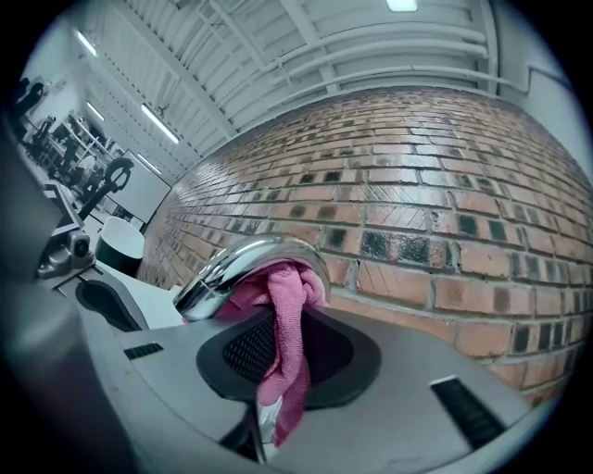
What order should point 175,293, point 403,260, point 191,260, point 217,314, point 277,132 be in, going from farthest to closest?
point 277,132 → point 191,260 → point 175,293 → point 403,260 → point 217,314

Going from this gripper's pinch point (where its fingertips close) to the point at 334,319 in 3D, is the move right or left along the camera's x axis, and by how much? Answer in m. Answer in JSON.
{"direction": "right", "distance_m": 0.031}

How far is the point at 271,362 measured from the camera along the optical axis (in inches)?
3.34

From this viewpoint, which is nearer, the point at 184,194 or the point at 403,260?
the point at 403,260

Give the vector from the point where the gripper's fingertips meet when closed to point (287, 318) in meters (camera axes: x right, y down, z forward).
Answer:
(0.003, 0.005, -0.017)

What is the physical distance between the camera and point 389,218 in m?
0.230

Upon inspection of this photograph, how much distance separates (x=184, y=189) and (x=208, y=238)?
1.538 meters

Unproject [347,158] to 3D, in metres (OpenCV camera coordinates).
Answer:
(0.160, -0.225, 0.363)

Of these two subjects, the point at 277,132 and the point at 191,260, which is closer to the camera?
the point at 191,260

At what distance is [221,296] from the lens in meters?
0.077

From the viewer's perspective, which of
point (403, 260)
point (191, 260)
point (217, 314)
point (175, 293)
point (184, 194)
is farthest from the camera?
point (184, 194)

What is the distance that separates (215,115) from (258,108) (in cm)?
76.5

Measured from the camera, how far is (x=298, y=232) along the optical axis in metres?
0.310

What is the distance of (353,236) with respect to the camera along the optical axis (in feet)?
0.816

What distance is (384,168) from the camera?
0.289m

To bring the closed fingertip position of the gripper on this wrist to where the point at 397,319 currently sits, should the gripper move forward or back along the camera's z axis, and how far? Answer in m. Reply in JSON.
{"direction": "forward", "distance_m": 0.048}

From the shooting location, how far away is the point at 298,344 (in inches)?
3.58

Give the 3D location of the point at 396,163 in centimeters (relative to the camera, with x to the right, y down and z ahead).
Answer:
(25.7, -18.1, 28.0)

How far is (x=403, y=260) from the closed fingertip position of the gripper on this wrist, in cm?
20.1

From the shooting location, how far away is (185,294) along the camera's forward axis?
0.234 ft

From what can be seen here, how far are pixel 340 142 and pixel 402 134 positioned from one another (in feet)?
0.690

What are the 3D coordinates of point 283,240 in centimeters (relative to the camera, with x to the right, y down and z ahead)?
(-0.8, 0.3, 10.4)

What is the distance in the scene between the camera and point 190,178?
174.0 cm

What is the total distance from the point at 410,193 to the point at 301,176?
0.298 meters

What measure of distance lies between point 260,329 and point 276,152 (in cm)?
70.6

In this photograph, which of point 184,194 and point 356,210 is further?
point 184,194

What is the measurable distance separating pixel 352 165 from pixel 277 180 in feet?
0.815
